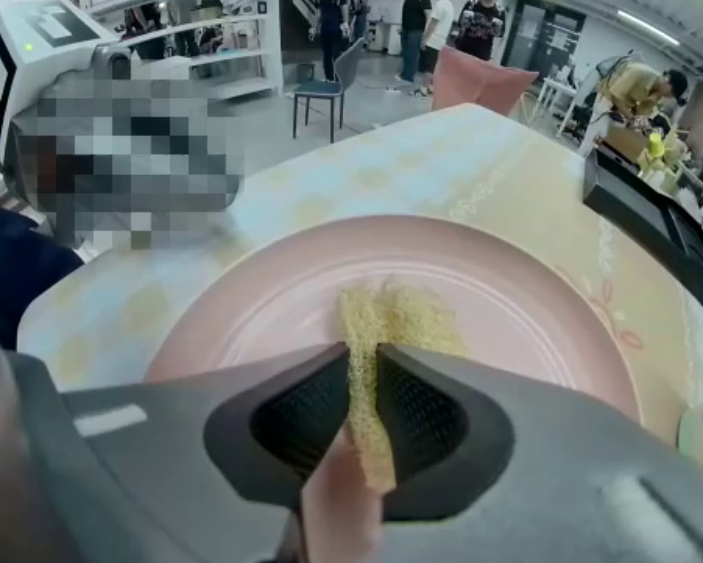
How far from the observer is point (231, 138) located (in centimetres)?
171.8

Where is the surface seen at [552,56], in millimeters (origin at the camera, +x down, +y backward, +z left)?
(-4009, -2216, -3867)

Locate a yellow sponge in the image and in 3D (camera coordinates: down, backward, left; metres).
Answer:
(362, 373), at (0.046, -0.119, -0.005)

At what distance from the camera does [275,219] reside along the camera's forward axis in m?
0.188

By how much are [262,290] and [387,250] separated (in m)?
0.081

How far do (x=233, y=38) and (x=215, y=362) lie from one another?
3.967 metres

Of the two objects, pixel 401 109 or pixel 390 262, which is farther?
pixel 401 109

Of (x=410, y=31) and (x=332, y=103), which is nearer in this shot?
(x=332, y=103)

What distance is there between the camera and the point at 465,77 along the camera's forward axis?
95.9cm

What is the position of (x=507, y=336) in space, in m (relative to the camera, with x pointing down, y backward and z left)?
(0.038, -0.134, -0.097)

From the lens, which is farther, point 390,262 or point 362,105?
point 362,105

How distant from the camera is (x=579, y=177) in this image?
0.263m

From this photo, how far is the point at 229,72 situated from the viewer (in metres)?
2.305

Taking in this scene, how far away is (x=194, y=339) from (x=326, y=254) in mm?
87

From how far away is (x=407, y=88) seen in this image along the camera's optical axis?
2699 millimetres

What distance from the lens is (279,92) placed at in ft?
7.589

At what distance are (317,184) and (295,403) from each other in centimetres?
19.2

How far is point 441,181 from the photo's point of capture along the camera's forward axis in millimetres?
225

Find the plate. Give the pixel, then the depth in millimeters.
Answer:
(526,301), 136 millimeters
